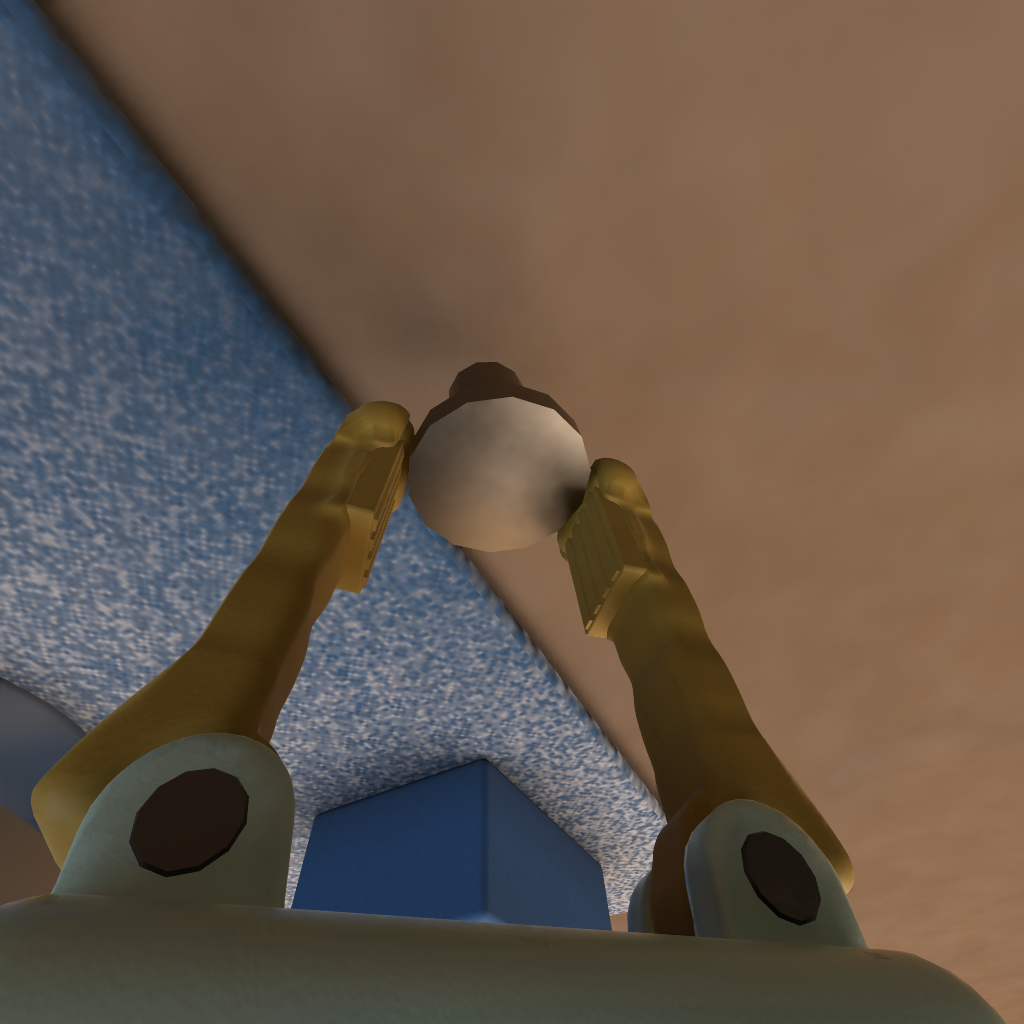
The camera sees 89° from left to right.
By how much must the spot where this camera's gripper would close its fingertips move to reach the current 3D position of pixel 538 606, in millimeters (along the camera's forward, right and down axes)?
(122, 19, 54)

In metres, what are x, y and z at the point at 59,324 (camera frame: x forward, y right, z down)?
(0.161, -0.140, -0.058)

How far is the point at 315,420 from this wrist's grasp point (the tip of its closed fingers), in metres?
0.08

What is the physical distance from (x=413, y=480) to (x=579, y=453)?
39 millimetres

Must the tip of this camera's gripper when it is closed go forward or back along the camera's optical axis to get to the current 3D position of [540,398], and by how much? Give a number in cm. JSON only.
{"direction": "back", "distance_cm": 1.9}

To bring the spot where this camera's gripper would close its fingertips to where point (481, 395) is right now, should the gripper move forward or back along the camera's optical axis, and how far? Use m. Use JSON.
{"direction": "back", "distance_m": 0.022}

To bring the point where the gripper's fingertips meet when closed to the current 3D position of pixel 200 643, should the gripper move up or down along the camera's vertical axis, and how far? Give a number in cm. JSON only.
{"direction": "down", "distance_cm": 2.4}

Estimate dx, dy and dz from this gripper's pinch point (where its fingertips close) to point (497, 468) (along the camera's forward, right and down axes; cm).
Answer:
(-1.7, 0.2, -0.2)

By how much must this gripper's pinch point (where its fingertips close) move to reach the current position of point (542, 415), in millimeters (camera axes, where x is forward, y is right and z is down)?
(-21, 12, -14)

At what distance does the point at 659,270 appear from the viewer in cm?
17.1

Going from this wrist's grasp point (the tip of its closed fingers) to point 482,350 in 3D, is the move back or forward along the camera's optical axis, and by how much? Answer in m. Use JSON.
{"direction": "forward", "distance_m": 0.049}

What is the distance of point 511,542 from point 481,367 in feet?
0.18

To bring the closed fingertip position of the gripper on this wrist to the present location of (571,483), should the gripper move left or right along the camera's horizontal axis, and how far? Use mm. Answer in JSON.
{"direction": "right", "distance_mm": 20}

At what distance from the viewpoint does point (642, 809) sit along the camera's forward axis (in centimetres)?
35.2

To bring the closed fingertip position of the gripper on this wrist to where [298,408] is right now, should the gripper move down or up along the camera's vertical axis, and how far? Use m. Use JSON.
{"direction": "up", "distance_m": 0.028}

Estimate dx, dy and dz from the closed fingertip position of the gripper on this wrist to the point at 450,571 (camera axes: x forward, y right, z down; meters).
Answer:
(0.089, -0.021, 0.033)

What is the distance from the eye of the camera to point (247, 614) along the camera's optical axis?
0.233 ft

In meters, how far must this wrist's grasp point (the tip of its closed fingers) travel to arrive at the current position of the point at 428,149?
0.10

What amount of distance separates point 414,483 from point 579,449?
0.129ft

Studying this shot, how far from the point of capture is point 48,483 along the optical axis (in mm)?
192
